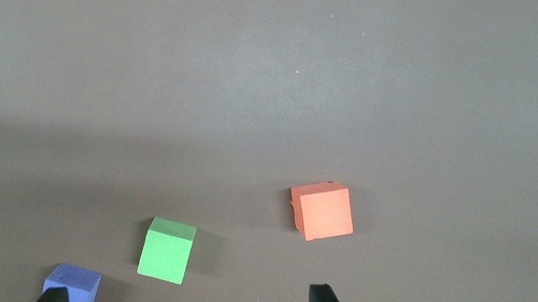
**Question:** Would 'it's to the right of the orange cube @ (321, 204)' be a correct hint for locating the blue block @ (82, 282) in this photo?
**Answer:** no

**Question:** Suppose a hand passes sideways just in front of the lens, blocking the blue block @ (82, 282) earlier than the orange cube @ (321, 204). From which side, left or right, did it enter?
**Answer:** left

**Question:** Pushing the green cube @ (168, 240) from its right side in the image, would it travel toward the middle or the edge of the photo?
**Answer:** the edge

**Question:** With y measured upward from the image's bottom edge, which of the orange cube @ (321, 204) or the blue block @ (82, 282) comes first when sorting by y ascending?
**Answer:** the blue block

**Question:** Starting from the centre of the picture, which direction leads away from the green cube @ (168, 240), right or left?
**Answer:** right

